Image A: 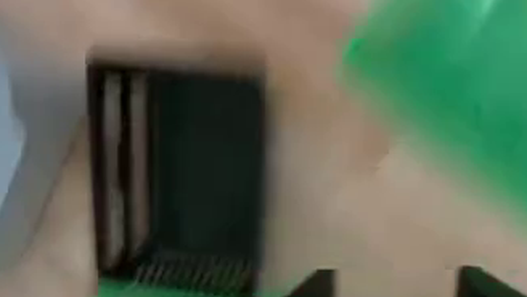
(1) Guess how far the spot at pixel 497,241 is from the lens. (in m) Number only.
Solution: 0.327
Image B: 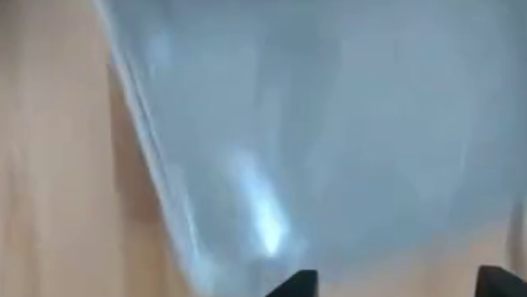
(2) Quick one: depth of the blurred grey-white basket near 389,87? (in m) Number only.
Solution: 0.326
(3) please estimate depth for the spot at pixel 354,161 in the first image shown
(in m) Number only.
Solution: 0.346
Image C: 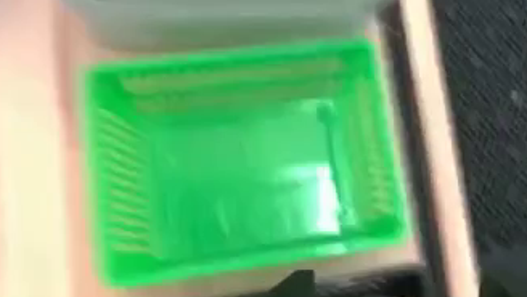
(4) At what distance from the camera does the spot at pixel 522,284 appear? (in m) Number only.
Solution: 0.084
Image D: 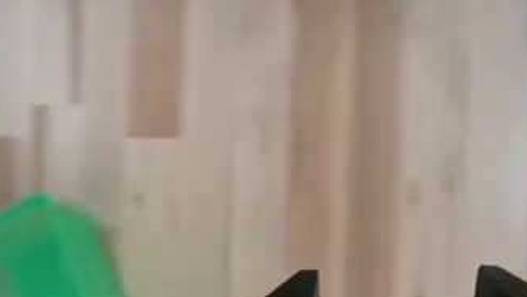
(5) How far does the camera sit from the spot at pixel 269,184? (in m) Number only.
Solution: 0.404
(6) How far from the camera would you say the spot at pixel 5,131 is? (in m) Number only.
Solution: 0.485
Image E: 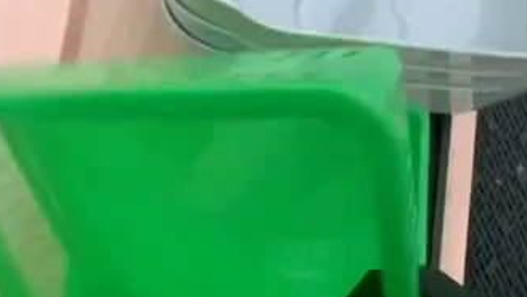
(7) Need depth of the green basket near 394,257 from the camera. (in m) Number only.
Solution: 0.078
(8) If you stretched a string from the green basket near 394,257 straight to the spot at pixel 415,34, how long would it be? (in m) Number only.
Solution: 0.215
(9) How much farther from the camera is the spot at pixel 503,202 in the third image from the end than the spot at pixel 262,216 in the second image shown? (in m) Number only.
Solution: 0.326
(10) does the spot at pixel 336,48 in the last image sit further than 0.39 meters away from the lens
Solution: no
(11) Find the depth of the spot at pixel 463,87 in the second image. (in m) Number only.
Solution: 0.333
